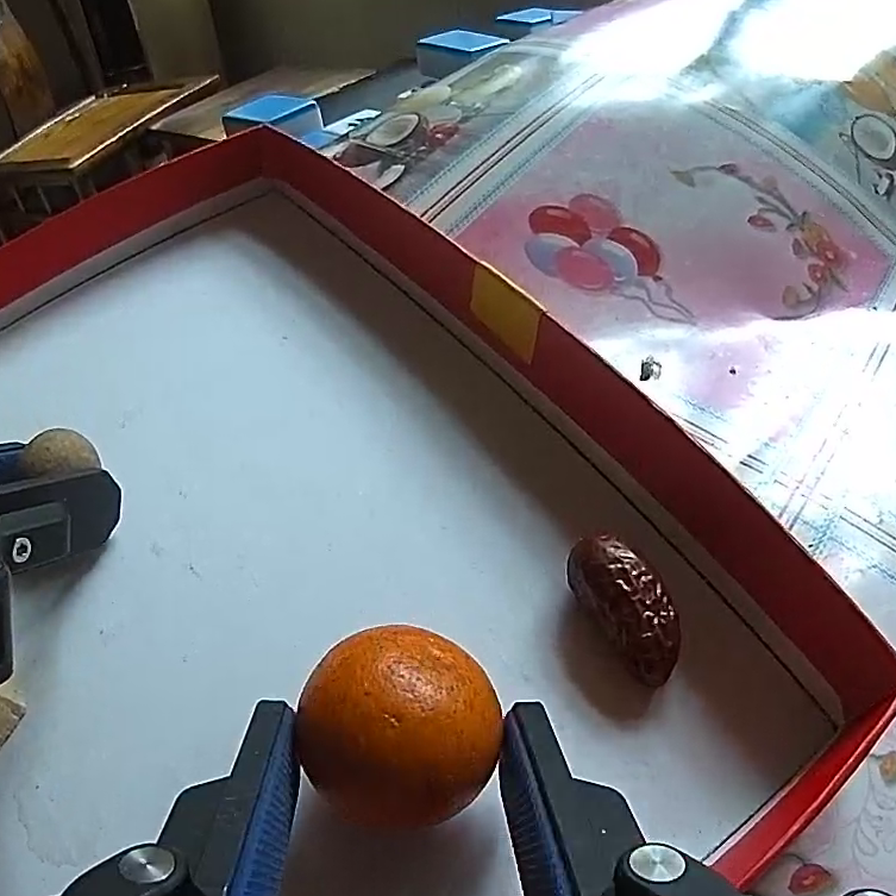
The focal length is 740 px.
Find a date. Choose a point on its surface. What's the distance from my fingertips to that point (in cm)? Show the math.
Where the fingertips would meet: pixel (395, 744), depth ~ 12.9 cm
Date: pixel (618, 589), depth ~ 13.5 cm
Forward = object depth - fingertip depth = 13.5 - 12.9 = 0.6 cm
Right of the fingertips ~ 4.2 cm
Down from the fingertips ~ -2.7 cm
Straight-line distance = sqrt(forward**2 + right**2 + down**2) = sqrt(0.6**2 + 4.2**2 + (-2.7)**2) = 5.0 cm
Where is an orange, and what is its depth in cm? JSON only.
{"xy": [399, 718], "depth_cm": 10.8}
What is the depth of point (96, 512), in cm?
16.0
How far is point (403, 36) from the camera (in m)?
1.305
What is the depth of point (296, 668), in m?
0.147
